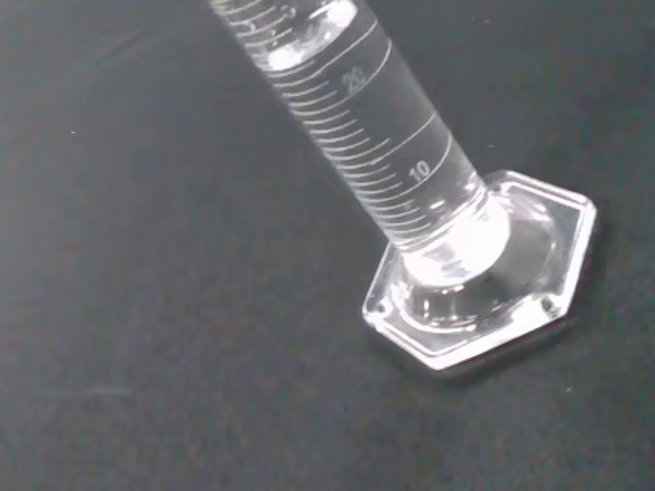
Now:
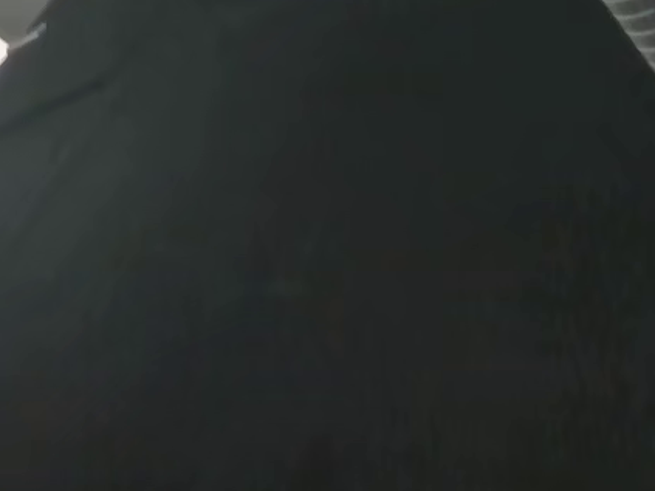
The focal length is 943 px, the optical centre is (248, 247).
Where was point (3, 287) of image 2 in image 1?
out of view
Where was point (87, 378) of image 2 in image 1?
out of view
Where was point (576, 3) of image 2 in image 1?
hidden
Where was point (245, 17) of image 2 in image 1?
[57, 92]
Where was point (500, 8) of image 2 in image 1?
hidden
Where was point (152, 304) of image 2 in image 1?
out of view
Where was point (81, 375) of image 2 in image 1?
out of view
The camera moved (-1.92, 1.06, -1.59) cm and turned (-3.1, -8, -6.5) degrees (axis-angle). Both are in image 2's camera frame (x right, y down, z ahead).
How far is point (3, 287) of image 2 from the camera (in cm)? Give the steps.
Match in image 1: out of view, so can't triangulate
Depth ≈ 48.9 cm
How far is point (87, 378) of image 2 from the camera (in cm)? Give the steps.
Match in image 1: out of view, so can't triangulate
Depth ≈ 37.4 cm
